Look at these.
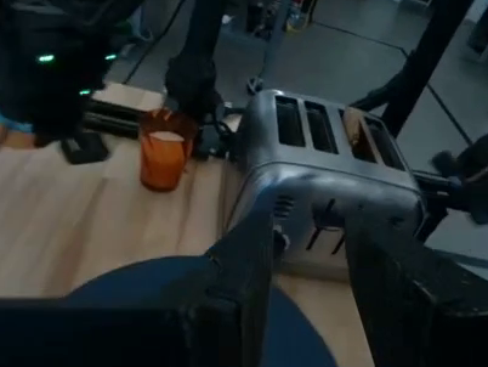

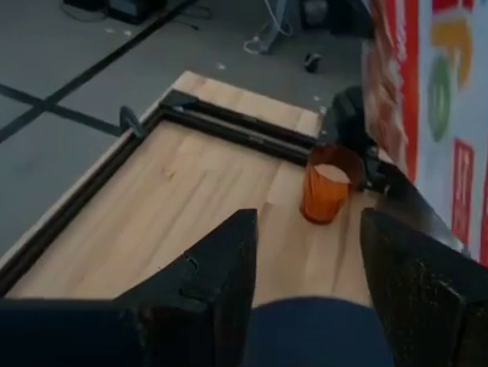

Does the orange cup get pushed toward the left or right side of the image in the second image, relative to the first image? right
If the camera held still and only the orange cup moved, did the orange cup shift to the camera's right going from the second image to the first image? no
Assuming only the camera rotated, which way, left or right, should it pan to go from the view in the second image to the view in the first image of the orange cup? right
